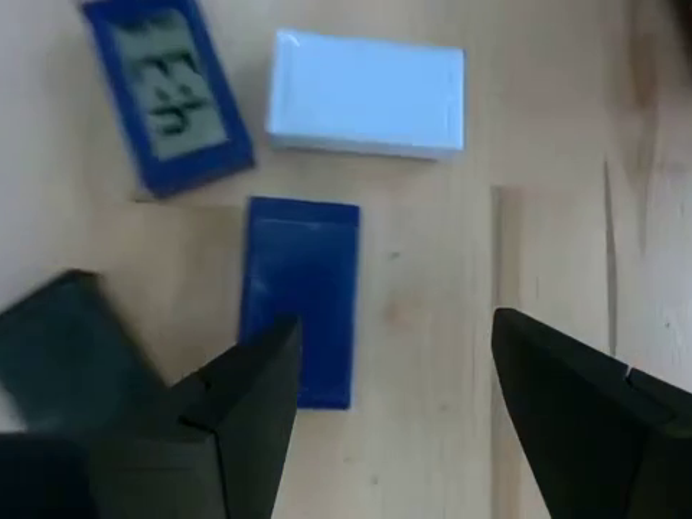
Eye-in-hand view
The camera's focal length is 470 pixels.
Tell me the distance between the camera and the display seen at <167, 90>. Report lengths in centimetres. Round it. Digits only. 15
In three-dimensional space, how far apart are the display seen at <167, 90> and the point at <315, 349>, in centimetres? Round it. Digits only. 9
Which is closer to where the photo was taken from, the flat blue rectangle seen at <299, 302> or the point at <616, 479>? point at <616, 479>
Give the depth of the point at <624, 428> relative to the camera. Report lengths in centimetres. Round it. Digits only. 6
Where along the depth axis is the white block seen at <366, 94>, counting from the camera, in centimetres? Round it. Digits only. 15
